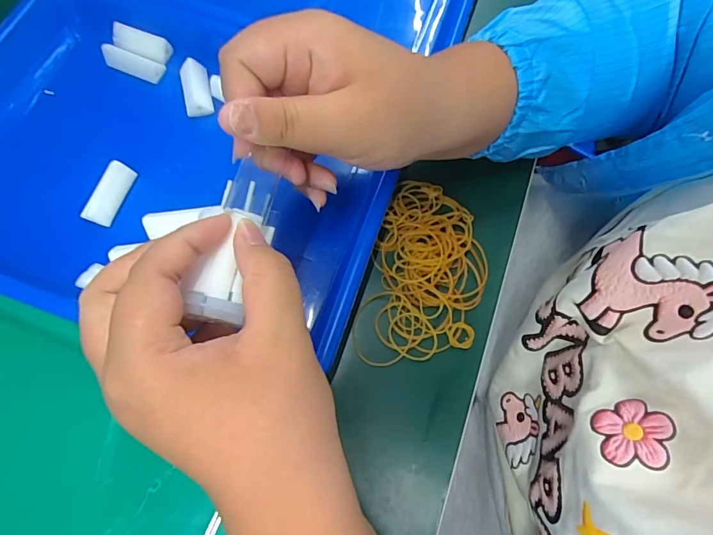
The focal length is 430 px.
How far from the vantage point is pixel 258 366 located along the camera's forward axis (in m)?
0.168

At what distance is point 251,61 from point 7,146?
0.813 ft

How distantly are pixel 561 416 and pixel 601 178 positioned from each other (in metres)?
0.172

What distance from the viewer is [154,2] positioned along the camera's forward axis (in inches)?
13.18

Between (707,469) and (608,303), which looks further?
(608,303)

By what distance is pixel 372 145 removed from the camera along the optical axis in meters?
0.221

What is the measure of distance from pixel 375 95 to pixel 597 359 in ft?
0.617

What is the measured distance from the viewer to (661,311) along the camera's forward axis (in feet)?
0.726

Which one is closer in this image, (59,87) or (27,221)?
(27,221)

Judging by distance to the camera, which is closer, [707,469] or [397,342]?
[707,469]

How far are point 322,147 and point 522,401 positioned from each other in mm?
239

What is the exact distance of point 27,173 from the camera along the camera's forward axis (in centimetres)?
32.3

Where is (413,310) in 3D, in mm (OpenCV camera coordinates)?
(39, 29, 291)

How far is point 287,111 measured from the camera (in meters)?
0.202

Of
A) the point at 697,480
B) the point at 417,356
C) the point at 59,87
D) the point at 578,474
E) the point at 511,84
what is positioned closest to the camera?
the point at 697,480

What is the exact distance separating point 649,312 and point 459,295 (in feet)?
0.359

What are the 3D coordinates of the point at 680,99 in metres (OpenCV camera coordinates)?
(0.225, -0.116, 0.296)

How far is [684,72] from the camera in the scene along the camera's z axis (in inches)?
11.44

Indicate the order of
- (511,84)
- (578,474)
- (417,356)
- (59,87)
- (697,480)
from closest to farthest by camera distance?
(697,480) < (578,474) < (511,84) < (417,356) < (59,87)

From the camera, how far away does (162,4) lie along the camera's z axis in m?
0.333

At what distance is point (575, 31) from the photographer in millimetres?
260

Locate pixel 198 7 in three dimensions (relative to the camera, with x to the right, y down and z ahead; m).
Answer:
(-0.124, -0.203, 0.334)

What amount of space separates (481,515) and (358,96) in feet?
1.238
